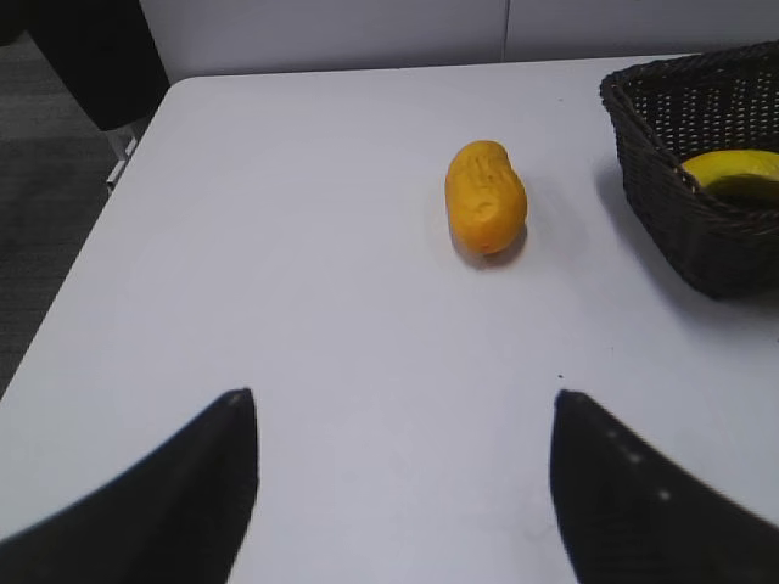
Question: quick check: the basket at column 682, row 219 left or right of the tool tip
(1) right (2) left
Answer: (1)

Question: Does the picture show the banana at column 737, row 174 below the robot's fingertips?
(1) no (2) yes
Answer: (1)

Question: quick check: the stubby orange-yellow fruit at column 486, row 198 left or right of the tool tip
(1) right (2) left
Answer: (1)

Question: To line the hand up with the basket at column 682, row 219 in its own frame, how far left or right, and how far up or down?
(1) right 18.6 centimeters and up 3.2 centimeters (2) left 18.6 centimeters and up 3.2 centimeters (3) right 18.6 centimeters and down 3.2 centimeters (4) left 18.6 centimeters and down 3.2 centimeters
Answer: (3)

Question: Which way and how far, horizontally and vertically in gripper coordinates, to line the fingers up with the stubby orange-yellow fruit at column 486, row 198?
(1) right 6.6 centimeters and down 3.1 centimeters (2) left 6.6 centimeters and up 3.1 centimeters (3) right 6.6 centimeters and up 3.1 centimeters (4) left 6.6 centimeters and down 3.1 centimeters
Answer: (1)

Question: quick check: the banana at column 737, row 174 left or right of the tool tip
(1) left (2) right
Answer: (2)

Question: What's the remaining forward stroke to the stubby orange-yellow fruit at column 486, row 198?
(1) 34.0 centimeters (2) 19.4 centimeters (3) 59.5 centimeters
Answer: (1)

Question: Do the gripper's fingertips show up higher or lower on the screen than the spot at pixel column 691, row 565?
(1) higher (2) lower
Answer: (1)

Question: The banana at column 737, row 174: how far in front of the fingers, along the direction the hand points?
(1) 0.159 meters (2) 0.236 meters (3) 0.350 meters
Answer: (3)

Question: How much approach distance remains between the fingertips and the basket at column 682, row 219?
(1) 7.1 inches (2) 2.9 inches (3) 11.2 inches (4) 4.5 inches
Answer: (3)

